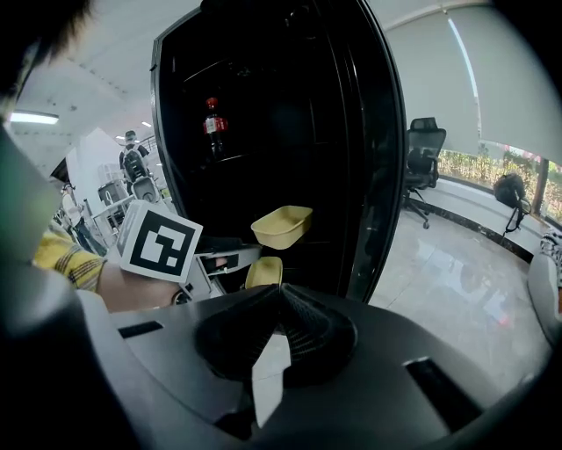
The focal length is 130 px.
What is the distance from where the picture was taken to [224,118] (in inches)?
8.83

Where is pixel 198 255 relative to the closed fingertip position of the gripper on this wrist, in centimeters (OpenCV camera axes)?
(-8.8, -1.4, 2.9)

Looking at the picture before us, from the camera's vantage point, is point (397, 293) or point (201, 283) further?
point (397, 293)

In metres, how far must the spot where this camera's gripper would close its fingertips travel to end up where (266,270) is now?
0.365

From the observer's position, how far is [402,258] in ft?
2.184

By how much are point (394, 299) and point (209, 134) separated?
925 mm

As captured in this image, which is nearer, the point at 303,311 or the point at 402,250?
the point at 303,311

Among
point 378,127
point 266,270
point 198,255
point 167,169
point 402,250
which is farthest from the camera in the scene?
point 402,250

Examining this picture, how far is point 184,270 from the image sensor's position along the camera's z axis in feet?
0.378

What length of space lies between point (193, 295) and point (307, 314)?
5.52 inches

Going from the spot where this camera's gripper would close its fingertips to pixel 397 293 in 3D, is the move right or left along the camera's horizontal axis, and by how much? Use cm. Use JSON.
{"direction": "right", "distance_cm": 59.1}

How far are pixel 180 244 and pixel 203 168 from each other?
21.1cm

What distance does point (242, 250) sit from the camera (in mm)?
182

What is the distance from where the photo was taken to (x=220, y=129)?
8.79 inches

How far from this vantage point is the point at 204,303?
64mm

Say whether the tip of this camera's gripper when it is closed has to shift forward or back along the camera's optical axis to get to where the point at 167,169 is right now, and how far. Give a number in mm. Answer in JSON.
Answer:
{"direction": "forward", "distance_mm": 85}

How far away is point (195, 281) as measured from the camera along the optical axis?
0.444ft

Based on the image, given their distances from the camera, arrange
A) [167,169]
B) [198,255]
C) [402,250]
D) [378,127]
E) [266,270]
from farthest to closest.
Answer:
[402,250], [266,270], [167,169], [198,255], [378,127]

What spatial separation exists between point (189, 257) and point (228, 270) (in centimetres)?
6.6

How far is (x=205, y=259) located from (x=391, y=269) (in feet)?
3.005

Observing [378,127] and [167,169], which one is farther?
[167,169]

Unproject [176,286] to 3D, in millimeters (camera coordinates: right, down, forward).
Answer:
(-118, 74, 119)

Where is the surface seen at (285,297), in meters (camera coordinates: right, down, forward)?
(0.004, 0.059, 0.095)

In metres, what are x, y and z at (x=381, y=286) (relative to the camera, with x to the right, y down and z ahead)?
(0.521, 0.341, 0.554)

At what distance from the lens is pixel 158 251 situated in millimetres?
96

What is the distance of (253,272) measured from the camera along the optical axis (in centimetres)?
42.0
